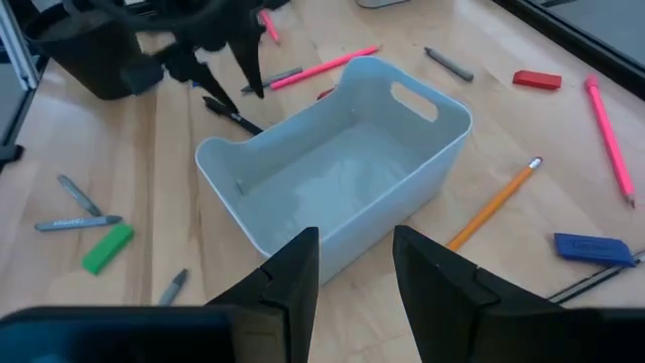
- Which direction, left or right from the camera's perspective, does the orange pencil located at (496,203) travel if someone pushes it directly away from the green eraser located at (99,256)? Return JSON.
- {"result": "right"}
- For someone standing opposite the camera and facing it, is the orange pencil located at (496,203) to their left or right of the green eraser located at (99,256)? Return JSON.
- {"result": "left"}
